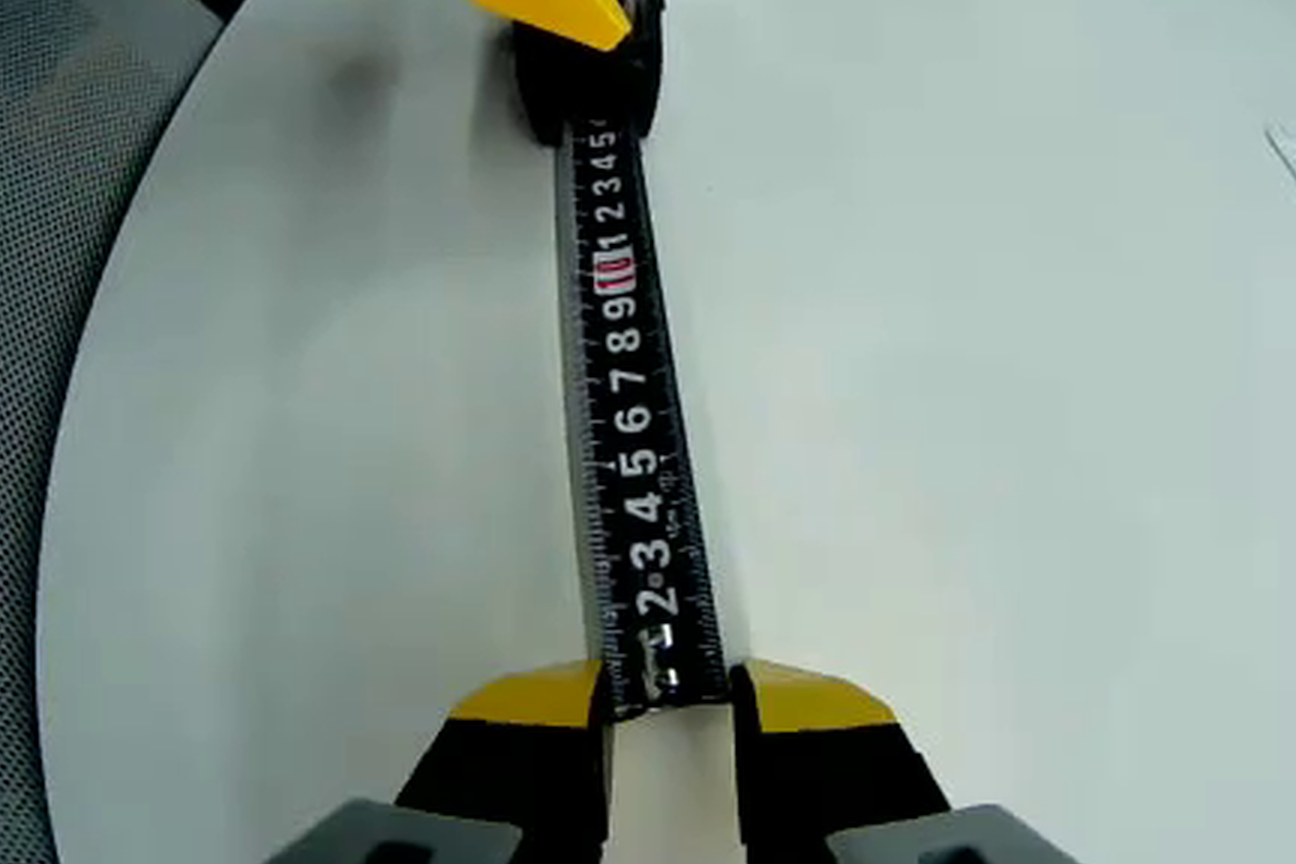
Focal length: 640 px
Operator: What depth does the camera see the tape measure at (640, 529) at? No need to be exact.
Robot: 5 inches
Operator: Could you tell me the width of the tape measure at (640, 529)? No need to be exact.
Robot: 1 inch
